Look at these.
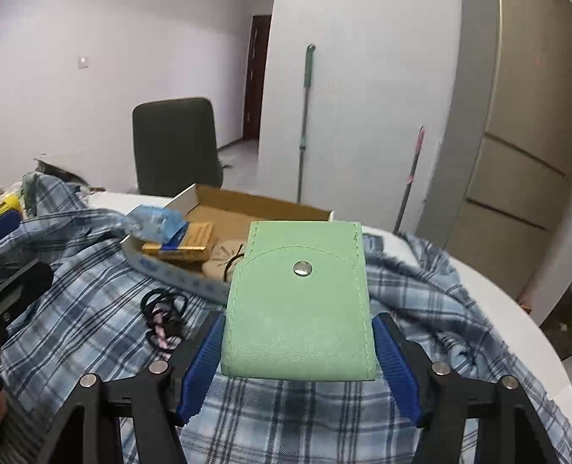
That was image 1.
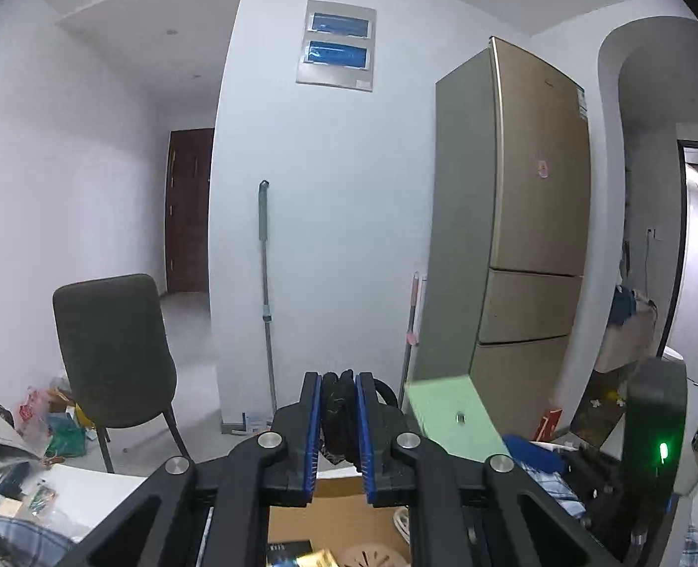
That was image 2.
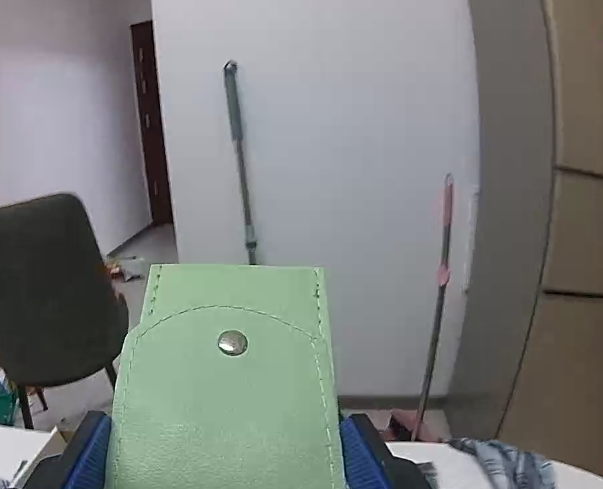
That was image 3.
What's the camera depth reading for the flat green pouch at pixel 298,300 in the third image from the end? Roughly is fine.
~0.12 m
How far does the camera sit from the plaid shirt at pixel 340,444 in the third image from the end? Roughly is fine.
~0.15 m
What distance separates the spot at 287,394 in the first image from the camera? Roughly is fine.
~0.19 m
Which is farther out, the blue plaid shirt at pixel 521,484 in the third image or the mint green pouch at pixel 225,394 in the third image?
The blue plaid shirt
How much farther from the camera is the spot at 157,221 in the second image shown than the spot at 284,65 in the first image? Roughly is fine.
2.02 m
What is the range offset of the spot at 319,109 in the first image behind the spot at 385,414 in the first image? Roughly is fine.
~1.04 m
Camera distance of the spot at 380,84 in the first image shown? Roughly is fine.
~1.07 m
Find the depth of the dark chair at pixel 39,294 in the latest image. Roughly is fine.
~0.84 m
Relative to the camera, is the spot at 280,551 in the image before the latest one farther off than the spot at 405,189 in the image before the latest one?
No
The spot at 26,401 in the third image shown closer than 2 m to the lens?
Yes
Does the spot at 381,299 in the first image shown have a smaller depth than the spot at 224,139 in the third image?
Yes
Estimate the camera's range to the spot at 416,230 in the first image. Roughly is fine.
~1.36 m
